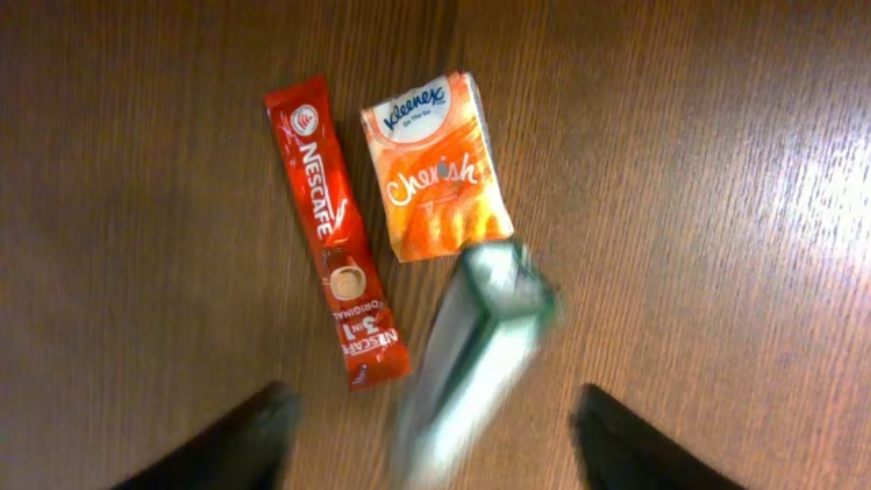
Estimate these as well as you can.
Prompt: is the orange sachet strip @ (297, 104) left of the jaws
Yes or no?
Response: yes

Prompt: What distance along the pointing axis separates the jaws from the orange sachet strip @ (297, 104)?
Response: approx. 6 in

